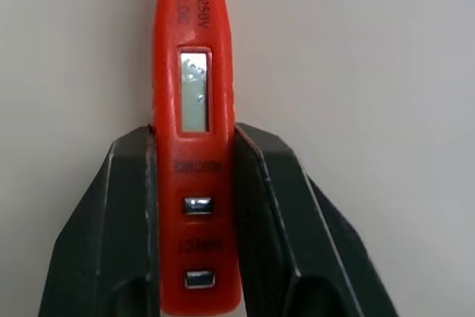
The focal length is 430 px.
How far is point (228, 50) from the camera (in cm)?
9.1
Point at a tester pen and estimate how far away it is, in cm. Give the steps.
Pixel: (193, 94)
Opposite edges: (153, 91), (231, 88)
Size in the image = sqrt((231 - 153)^2 + (91 - 88)^2) = 78 px
Actual size: about 1.6 cm
Depth = focal length * actual size / size in the image = 430 * 1.6 / 78 = 8.8 cm
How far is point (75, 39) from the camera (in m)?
0.11
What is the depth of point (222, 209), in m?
0.09
